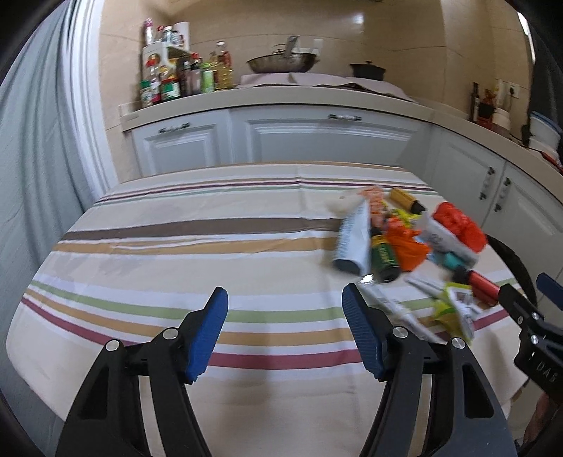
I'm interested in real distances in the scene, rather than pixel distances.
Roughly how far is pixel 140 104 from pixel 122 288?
86.0cm

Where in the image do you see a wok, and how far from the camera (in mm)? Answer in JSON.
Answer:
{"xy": [282, 63], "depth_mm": 664}

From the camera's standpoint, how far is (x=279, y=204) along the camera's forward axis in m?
0.316

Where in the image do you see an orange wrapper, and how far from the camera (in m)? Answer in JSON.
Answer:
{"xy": [410, 251], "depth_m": 0.197}

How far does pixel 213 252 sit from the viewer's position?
0.767ft

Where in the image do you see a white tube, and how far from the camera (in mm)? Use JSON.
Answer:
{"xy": [352, 242], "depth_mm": 215}

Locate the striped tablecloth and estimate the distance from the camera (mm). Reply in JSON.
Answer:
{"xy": [176, 253], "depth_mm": 232}

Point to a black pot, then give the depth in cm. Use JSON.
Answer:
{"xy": [368, 68], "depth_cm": 73.1}

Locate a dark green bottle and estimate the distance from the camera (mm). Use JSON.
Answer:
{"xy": [385, 258], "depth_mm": 197}

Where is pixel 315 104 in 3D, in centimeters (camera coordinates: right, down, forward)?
(10.2, -44.3, 62.5)

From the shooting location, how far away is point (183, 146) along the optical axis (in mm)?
662

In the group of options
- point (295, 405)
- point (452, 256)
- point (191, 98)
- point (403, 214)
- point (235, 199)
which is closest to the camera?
point (295, 405)

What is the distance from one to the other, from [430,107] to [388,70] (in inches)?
17.90

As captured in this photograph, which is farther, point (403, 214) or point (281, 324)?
point (403, 214)

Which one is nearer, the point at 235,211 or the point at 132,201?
the point at 235,211

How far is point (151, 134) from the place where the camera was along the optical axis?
608mm

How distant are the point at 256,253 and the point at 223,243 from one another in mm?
44

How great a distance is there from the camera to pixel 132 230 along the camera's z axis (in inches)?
10.63

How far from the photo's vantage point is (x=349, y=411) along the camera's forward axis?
0.343ft

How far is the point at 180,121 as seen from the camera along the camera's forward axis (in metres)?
0.602

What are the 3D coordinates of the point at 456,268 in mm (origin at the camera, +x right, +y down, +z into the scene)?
(193, 36, 184)

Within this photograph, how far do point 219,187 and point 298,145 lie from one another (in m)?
0.455

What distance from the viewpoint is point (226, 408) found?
0.107 m
